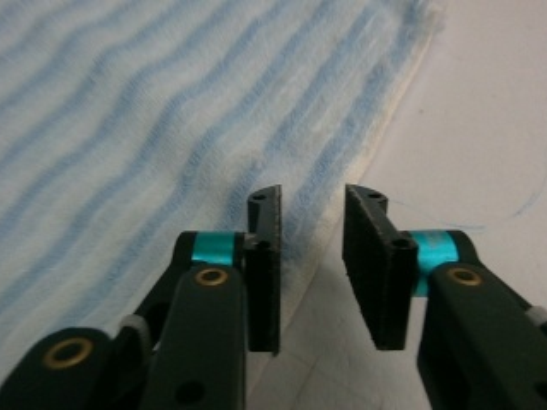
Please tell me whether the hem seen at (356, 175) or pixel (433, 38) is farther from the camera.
I think pixel (433, 38).
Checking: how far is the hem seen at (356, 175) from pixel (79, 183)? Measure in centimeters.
Close to 9.3 centimeters.
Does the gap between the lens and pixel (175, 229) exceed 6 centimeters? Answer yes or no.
Yes.
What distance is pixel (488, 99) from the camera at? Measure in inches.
Looks like 5.8 inches.
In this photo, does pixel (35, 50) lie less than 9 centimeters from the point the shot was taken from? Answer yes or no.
No.
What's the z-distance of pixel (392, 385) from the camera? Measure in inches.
About 3.9 inches from the camera.
